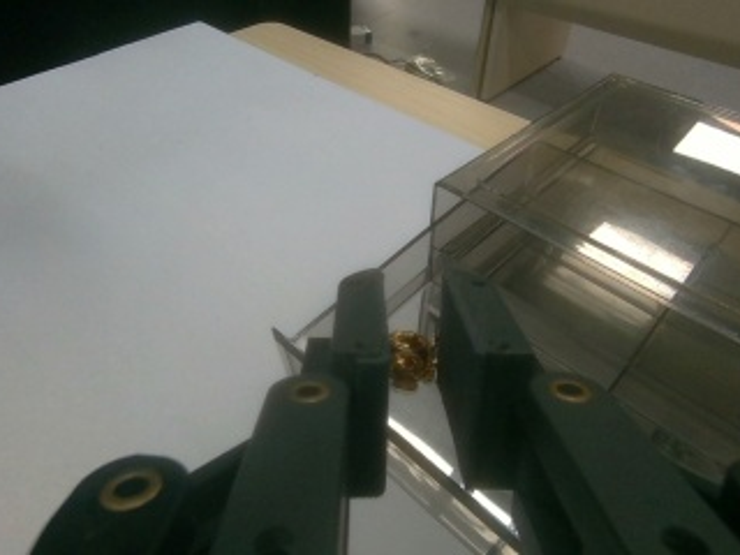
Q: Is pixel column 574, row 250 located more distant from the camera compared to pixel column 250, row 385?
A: no
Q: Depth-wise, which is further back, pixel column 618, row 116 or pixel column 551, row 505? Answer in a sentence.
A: In this photo, of pixel column 618, row 116 and pixel column 551, row 505, the more distant one is pixel column 618, row 116.
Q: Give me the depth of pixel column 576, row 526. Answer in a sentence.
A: Pixel column 576, row 526 is at a depth of 5.3 centimeters.
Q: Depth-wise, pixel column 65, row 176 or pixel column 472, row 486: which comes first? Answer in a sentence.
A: Checking pixel column 65, row 176 against pixel column 472, row 486, the one with less depth is pixel column 472, row 486.
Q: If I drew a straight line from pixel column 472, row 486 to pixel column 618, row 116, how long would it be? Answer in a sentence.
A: Measured in 3D, the distance from pixel column 472, row 486 to pixel column 618, row 116 is 21.2 centimeters.
